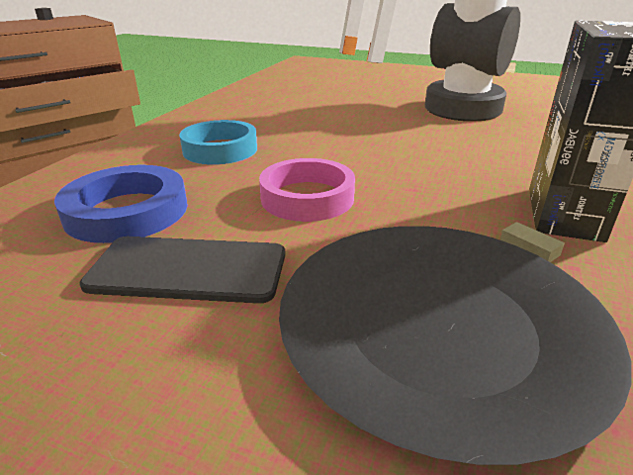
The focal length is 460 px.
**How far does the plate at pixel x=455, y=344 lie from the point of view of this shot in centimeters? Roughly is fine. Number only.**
29

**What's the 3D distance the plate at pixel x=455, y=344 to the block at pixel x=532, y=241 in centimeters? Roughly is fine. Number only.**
14

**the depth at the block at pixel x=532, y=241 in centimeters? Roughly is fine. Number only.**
37

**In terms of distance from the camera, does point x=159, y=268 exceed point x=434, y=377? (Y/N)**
Y.

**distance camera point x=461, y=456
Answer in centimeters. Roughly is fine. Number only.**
21

